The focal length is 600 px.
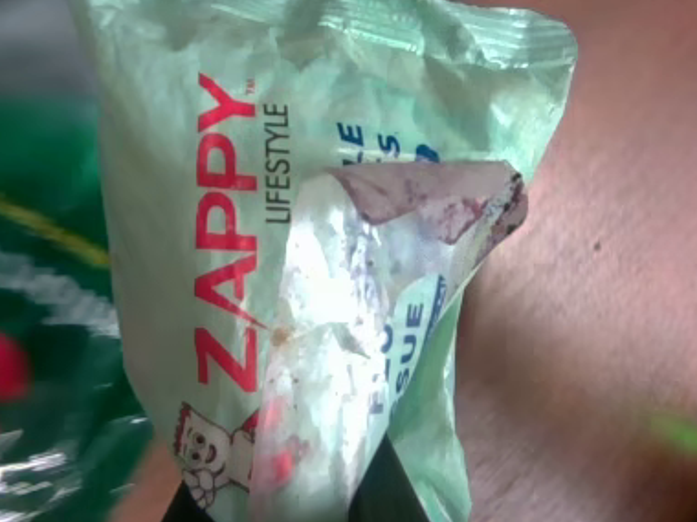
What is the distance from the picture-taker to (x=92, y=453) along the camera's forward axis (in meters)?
0.150

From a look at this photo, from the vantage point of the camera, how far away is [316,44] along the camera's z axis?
0.297ft

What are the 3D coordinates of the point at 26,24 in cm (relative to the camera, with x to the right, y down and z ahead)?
(-7.2, -5.3, 12.6)

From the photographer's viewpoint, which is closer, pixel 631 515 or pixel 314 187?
pixel 314 187

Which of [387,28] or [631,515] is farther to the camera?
[631,515]

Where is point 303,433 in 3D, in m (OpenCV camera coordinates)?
(-0.005, 0.020, 0.069)

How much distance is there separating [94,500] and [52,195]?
8.1 centimetres

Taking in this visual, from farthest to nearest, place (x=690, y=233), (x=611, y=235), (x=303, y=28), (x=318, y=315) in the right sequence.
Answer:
(x=690, y=233), (x=611, y=235), (x=303, y=28), (x=318, y=315)

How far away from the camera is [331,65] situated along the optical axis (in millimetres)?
89

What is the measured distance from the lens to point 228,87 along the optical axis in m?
0.079

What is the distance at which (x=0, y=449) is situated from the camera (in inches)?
5.43

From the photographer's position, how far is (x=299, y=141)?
0.080 m

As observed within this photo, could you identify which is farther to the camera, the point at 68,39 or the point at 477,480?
the point at 477,480

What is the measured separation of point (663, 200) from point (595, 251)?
0.047 meters

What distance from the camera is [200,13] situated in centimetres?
8.7

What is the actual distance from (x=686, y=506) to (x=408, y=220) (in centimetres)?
31.1

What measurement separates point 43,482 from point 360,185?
0.123 meters

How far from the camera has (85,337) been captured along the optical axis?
143 mm

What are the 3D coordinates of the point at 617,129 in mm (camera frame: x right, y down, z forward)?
(110, -55, 253)

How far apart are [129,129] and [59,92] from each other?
6.8cm

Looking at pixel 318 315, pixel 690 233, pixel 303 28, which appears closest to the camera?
pixel 318 315

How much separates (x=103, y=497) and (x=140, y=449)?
0.015 m

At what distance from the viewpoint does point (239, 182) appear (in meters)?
0.075
